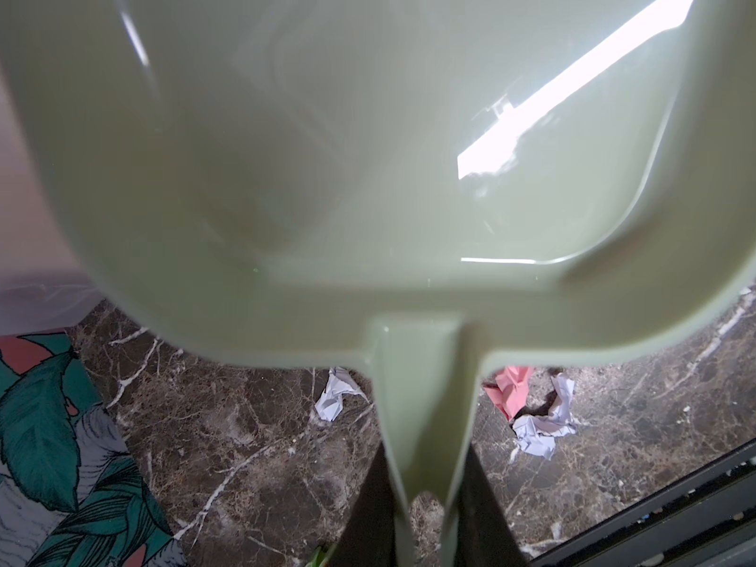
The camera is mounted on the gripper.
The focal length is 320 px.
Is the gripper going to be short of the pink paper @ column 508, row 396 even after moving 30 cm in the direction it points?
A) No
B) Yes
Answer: A
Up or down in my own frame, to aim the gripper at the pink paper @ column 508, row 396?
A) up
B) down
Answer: B
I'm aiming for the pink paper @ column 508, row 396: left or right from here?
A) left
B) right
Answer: B
